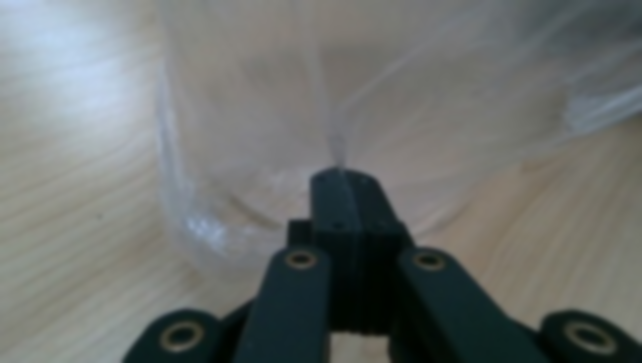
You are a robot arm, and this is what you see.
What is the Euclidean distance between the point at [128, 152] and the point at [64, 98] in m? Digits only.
0.049
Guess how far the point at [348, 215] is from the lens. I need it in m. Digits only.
0.086
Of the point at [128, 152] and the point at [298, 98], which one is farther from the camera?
point at [298, 98]
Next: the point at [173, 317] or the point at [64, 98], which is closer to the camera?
point at [173, 317]
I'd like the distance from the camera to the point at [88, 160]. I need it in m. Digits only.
0.153
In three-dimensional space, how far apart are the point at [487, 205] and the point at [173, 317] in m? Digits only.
0.150
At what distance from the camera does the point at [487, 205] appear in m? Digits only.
0.171
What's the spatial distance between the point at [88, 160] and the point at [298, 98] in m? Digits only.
0.102
